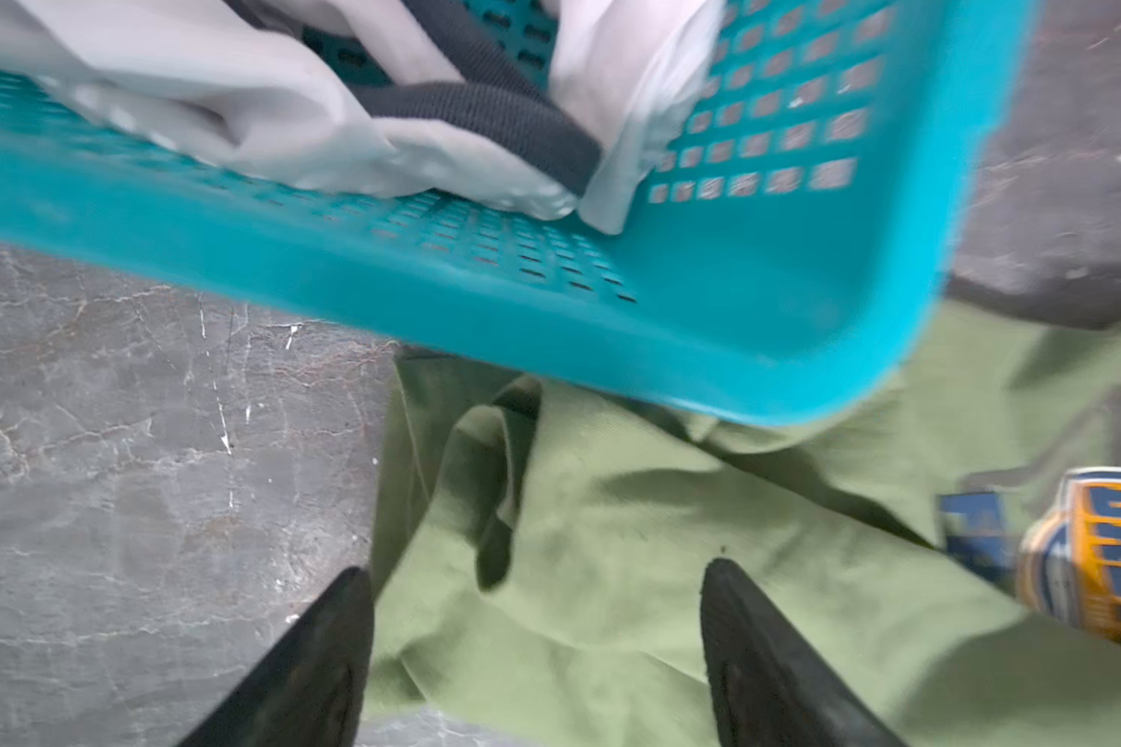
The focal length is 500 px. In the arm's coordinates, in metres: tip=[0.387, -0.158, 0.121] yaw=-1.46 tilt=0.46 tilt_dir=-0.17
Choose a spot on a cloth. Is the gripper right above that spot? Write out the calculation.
Cloth: at (561, 504)
Where the gripper would land: (507, 493)
Error right in the image ≈ 0.017 m
Error up in the image ≈ -0.003 m
Image right, in the arm's axes = (cos(yaw), sin(yaw)) = (cos(-1.46), sin(-1.46)) = (0.111, -0.994)
Image up, in the arm's axes = (-sin(yaw), cos(yaw)) = (0.994, 0.111)
Move = error right × image right + error up × image up = 0.017 × (0.111, -0.994) + (-0.003) × (0.994, 0.111) = (-0.001, -0.017) m
New position = tip + move = (0.387, -0.158) + (-0.001, -0.017) = (0.386, -0.175) m
Distance to move = √((-0.001)² + (-0.017)²) = 0.017 m
Lined up (within 0.02 m)? 0.017 < 0.02, so yes
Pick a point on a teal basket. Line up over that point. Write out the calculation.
Teal basket: at (805, 167)
Where the gripper would land: (507, 493)
Error right in the image ≈ 0.065 m
Error up in the image ≈ 0.082 m
Image right, in the arm's axes = (cos(yaw), sin(yaw)) = (cos(-1.46), sin(-1.46)) = (0.111, -0.994)
Image up, in the arm's axes = (-sin(yaw), cos(yaw)) = (0.994, 0.111)
Move = error right × image right + error up × image up = 0.065 × (0.111, -0.994) + 0.082 × (0.994, 0.111) = (0.089, -0.056) m
New position = tip + move = (0.387, -0.158) + (0.089, -0.056) = (0.476, -0.214) m
Distance to move = √(0.089² + (-0.056)²) = 0.105 m
Lined up before moving (within 0.02 m)? 0.105 ≥ 0.02, so no
